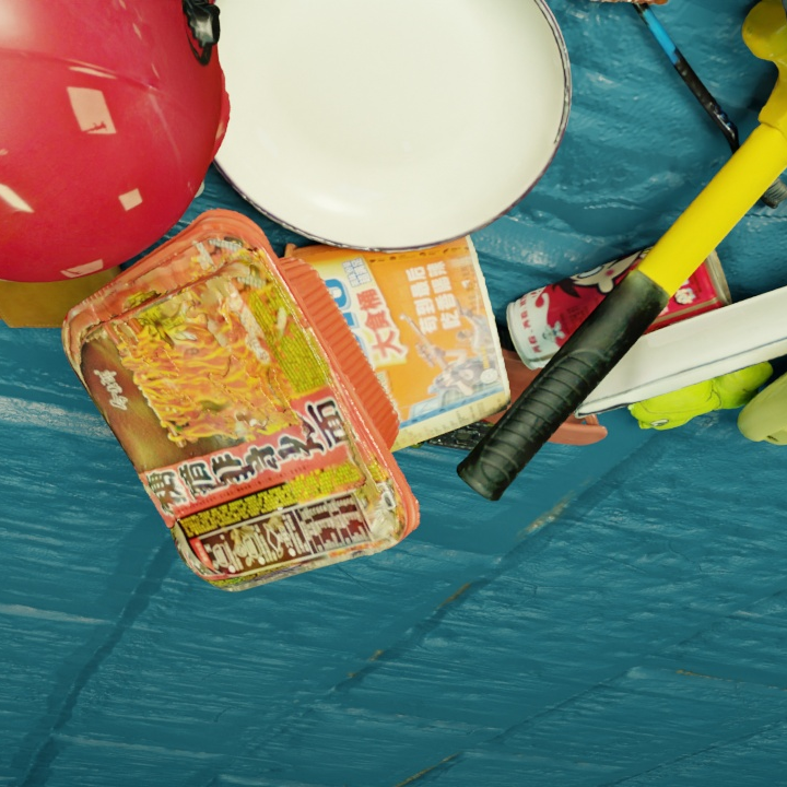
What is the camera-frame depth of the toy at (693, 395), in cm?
76.0
